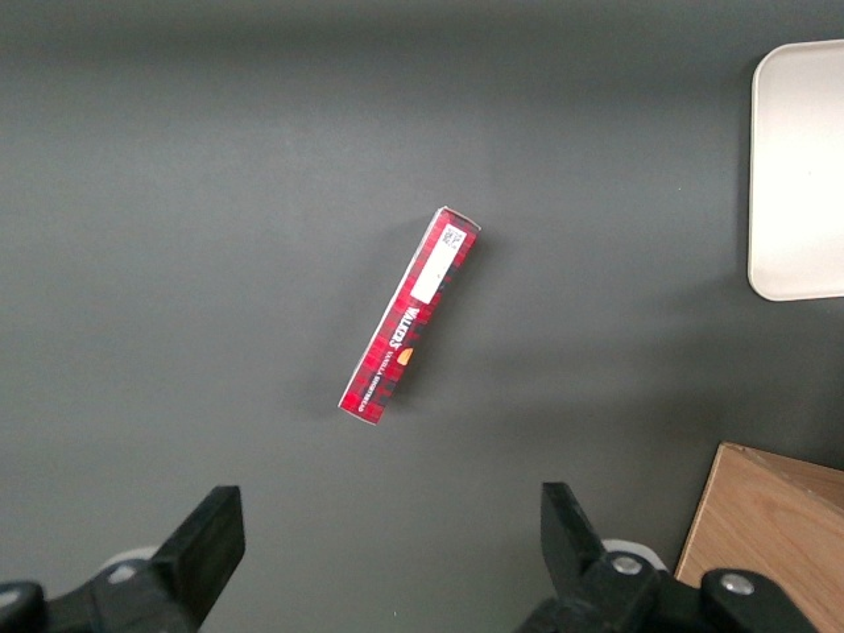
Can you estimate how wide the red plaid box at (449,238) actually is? I'd estimate 1.5 inches.
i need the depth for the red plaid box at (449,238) It's 18.1 inches away.
